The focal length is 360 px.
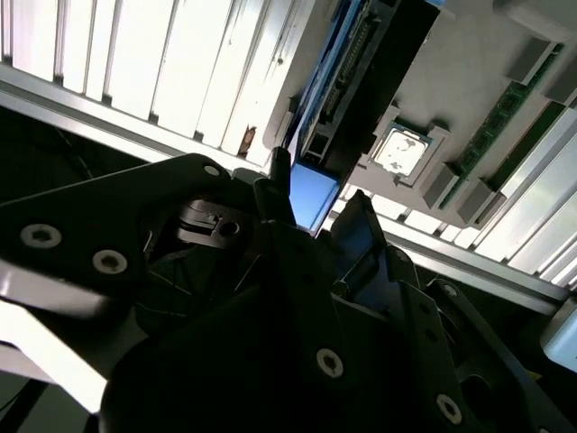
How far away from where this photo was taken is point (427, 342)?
82 mm

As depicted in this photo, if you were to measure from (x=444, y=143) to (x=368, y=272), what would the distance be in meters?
0.200

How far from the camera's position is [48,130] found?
3.846ft

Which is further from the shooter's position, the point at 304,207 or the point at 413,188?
the point at 413,188

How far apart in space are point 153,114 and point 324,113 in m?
0.211

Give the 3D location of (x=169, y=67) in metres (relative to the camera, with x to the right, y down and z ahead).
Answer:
(-0.092, -0.115, 0.277)

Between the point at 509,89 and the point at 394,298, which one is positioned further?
the point at 509,89

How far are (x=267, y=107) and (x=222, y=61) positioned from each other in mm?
49

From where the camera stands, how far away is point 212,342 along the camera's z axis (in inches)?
2.66

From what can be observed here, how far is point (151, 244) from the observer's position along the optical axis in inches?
3.63

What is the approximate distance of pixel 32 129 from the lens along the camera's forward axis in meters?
1.172

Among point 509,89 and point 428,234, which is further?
point 428,234

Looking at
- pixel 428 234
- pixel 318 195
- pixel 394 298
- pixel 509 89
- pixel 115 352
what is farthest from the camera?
pixel 428 234

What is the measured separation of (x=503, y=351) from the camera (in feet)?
0.326

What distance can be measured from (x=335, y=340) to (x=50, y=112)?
12.90 inches

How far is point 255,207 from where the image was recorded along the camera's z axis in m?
0.112

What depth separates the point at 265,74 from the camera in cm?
27.8

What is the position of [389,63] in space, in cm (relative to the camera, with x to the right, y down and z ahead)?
(3.6, -5.3, 12.5)

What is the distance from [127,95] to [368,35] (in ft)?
0.768

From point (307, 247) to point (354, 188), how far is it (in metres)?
0.235

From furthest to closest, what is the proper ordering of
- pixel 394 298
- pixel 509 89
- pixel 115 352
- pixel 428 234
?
pixel 428 234, pixel 509 89, pixel 394 298, pixel 115 352

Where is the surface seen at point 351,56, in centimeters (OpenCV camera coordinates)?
(2.3, -5.6, 12.6)

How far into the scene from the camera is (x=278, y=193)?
119 mm
